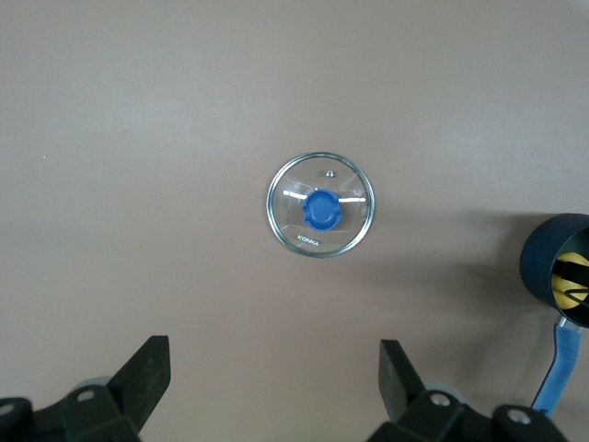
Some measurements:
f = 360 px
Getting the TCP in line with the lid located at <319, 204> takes 4.3 cm to the right and 6.0 cm up.
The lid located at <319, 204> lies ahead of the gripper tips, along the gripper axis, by 36.9 cm.
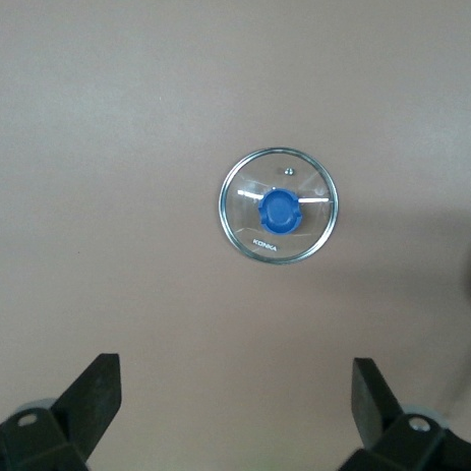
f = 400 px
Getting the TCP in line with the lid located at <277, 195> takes 3.0 cm to the right and 7.7 cm up.
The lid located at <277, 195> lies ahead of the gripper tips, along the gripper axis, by 37.0 cm.
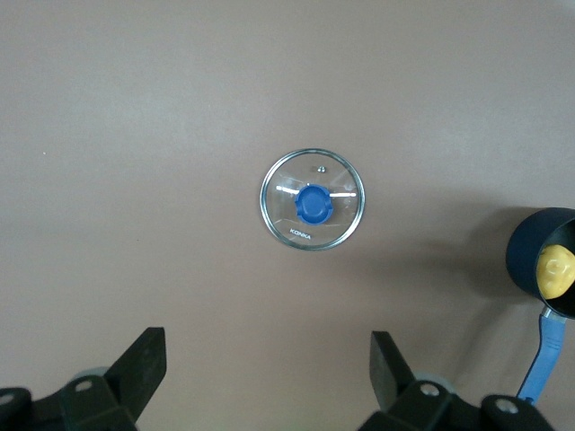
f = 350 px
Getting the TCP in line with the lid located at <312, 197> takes 4.3 cm to the right and 6.2 cm up.
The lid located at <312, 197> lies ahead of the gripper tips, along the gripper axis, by 37.2 cm.
